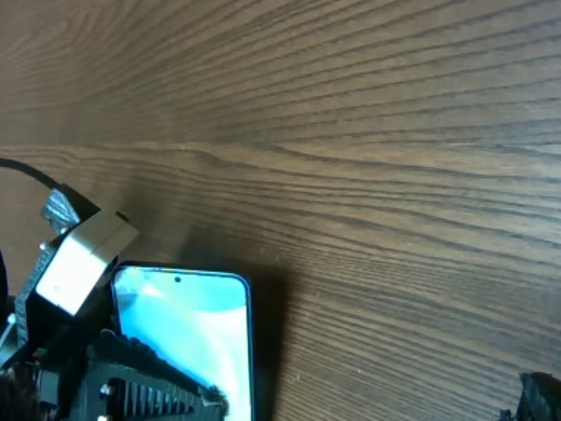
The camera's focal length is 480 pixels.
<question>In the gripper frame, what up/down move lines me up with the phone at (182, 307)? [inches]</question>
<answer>3.1 in down</answer>
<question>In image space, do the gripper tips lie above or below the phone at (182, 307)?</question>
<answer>below</answer>
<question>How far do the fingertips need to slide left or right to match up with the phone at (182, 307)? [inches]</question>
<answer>2.2 in left</answer>
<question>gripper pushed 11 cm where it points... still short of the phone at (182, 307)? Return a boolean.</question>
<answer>true</answer>
